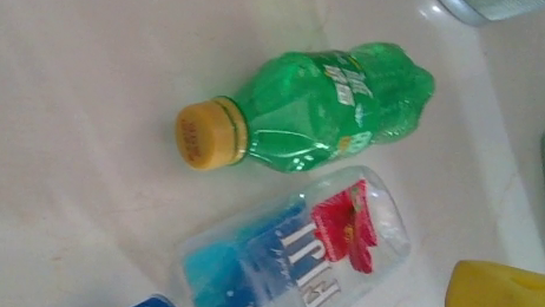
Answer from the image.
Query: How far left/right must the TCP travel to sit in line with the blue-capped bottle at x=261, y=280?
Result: right 19mm
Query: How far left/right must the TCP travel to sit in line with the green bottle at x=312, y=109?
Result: right 47mm
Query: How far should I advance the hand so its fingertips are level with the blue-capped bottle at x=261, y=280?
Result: 64mm
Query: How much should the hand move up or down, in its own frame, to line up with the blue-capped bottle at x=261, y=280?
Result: down 63mm
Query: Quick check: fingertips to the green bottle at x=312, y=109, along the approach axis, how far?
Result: 126mm
